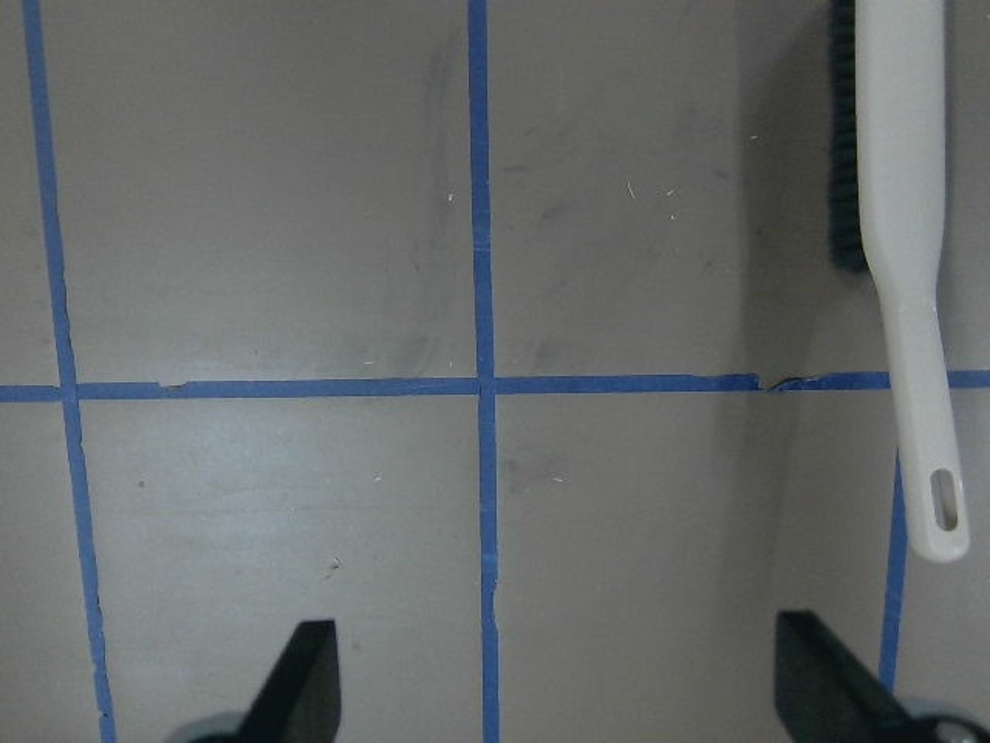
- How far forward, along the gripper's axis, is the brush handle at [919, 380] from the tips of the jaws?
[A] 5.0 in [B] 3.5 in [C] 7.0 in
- C
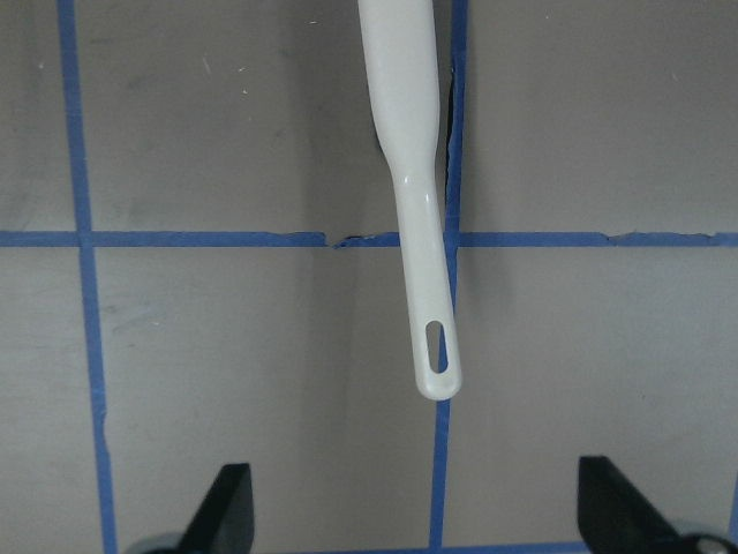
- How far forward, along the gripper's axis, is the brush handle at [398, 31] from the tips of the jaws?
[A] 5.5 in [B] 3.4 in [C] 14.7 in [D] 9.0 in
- A
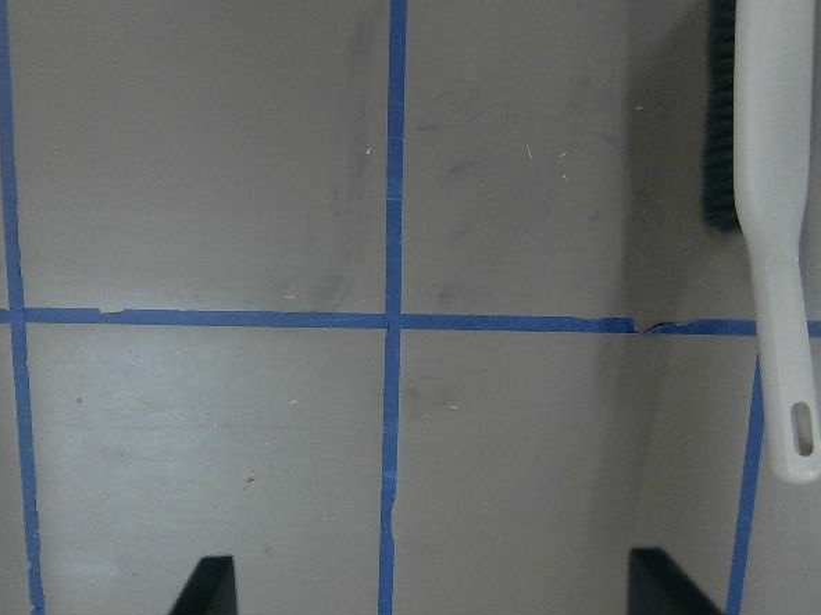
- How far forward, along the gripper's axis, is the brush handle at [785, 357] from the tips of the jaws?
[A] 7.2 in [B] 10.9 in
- A
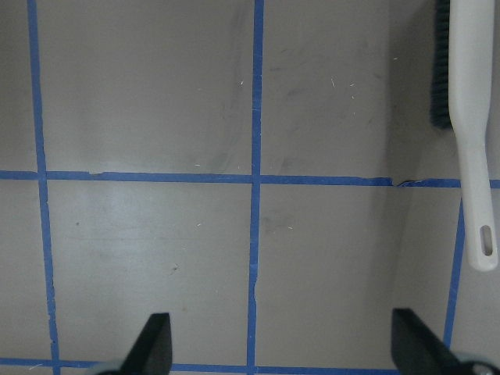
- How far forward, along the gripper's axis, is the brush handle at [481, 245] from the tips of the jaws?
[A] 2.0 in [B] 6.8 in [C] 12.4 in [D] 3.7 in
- B
